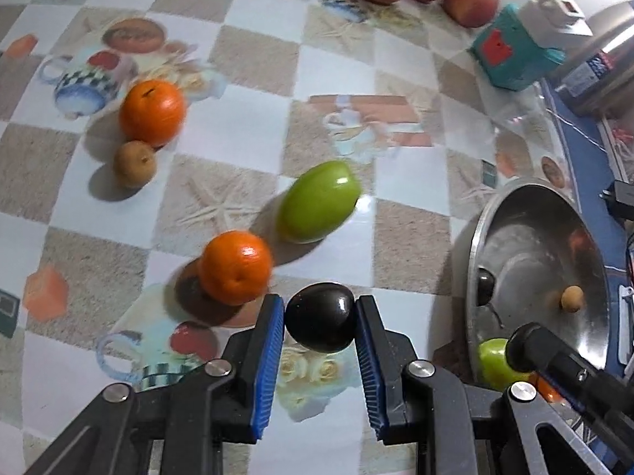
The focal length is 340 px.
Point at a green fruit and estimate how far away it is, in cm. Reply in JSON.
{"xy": [323, 198], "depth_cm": 17.8}
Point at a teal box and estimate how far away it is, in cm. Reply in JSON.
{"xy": [513, 61], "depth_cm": 30.4}
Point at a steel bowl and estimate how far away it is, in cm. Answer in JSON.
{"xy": [531, 238], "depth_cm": 27.6}
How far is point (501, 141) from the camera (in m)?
0.303
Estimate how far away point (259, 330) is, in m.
0.097
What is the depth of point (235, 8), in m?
0.246
